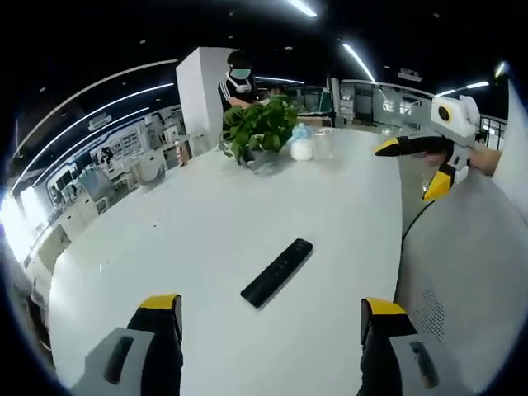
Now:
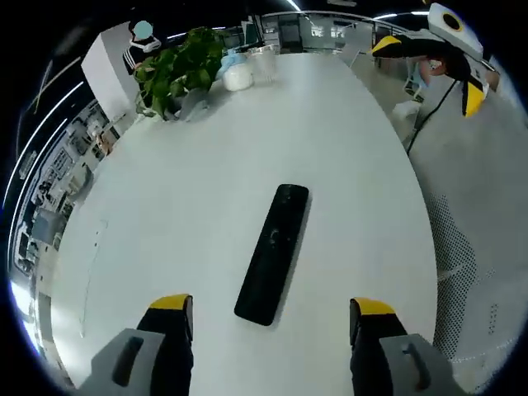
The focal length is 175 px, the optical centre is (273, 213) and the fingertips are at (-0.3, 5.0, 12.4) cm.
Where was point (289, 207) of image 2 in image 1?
[297, 251]
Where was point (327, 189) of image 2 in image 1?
[328, 247]
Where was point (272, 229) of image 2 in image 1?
[283, 260]
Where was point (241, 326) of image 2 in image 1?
[241, 303]
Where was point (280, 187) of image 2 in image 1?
[296, 240]
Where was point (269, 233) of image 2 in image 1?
[280, 261]
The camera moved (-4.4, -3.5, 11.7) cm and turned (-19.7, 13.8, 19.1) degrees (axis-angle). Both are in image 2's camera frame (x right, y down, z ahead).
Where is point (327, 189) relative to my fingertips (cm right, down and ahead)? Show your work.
Same point in image 1: (328, 247)
Lens distortion: small
Corrected for the turn = (328, 247) rotated by (19.7, -13.8, -19.1) degrees = (283, 175)
Disparity in x = 283 − 327 = -44 px
Pixels from centre = 283 − 273 = 10 px
Depth = (focal length × move right − pixels from centre × move ahead) / disparity = (175 × (-4.4) − 10 × 11.7) / (-44) = (-770 − 117) / (-44) = -887 / (-44) = 20.2 cm
Right of the camera ≈ 6.4 cm
Down from the camera ≈ -2.9 cm
From the fingertips = (right, down, depth) − fingertips = (6.4, -2.9, 20.2) − (-0.3, 5.0, 12.4) = (6.7, -7.9, 7.8) cm
Between the fingers? no
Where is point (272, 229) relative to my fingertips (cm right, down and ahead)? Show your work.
Same point in image 1: (283, 260)
Lens distortion: small
Corrected for the turn = (283, 260) rotated by (19.7, -13.8, -19.1) degrees = (246, 201)
Disparity in y = 201 − 229 = -28 px
Pixels from centre = 201 − 213 = -12 px
Depth = (focal length × move down − pixels from centre × move ahead) / disparity = (175 × (-3.5) − (-12) × 11.7) / (-28) = (-612.5 − (-140.4)) / (-28) = -472.1 / (-28) = 16.9 cm
Right of the camera = (x − centre x) × depth / focal length = (272 − 273) × 16.9 / 175 = -0.1 cm
Down from the camera = (y − centre y) × depth / focal length = (229 − 213) × 16.9 / 175 = 1.5 cm
From the fingertips = (right, down, depth) − fingertips = (-0.1, 1.5, 16.9) − (-0.3, 5.0, 12.4) = (0.2, -3.5, 4.5) cm
Between the fingers? no
